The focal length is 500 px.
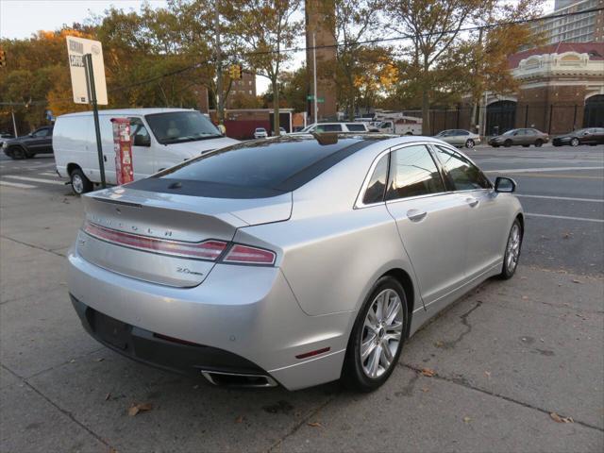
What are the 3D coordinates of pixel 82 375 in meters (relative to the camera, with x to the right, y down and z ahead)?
(-1.46, 0.99, 3.31)

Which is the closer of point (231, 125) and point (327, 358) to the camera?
point (327, 358)

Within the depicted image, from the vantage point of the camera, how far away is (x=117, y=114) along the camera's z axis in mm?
11148

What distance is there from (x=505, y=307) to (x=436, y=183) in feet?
4.76

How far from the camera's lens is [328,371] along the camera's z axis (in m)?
2.68

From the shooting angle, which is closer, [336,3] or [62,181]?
[62,181]

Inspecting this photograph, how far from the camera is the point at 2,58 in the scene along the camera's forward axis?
27125mm

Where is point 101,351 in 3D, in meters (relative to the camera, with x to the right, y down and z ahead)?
(-1.47, 0.92, 3.64)

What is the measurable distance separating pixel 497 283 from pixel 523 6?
123 feet

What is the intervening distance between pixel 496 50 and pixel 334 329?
39.5m

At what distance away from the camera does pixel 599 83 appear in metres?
47.0

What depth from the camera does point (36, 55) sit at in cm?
6862

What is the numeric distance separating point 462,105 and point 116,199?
58.8 meters

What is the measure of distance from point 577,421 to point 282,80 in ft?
186

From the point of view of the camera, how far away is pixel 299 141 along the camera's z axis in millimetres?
3771

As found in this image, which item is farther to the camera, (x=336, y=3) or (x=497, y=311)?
(x=336, y=3)

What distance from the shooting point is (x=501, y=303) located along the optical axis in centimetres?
455

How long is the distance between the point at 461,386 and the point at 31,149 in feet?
106

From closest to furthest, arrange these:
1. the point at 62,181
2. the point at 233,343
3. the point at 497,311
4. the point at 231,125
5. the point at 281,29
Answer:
the point at 233,343 < the point at 497,311 < the point at 62,181 < the point at 281,29 < the point at 231,125

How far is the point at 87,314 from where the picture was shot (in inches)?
115

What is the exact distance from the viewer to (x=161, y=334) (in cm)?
249

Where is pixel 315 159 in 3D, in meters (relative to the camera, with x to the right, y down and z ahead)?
(0.09, -0.43, 3.20)

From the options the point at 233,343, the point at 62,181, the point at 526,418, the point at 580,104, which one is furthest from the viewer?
the point at 580,104
